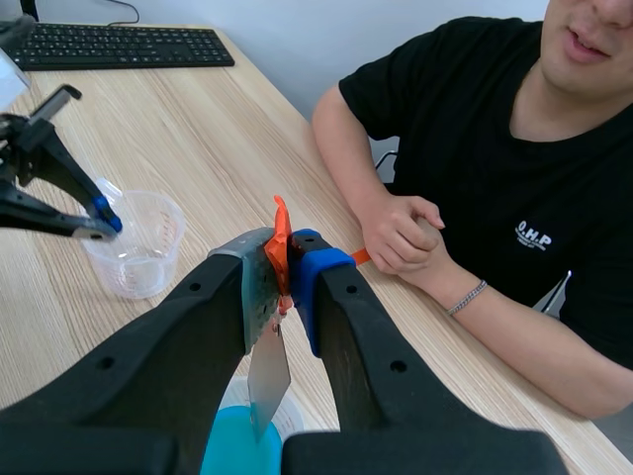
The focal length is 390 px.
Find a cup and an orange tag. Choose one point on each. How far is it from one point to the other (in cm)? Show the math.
Cup: at (135, 266), depth ≈ 35.1 cm
Orange tag: at (275, 247), depth ≈ 11.8 cm
Offset in the image plane ≈ 15.9 cm
Depth offset = 35.1 − 11.8 = 23.3 cm
Straight-line distance = √(offset in the image plane² + depth offset²) = √(15.9² + 23.3²) = 28.2 cm
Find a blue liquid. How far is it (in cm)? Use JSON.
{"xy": [233, 452], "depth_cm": 33.7}
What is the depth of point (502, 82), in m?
0.518
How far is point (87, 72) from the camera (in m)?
0.629
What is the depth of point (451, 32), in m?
0.550
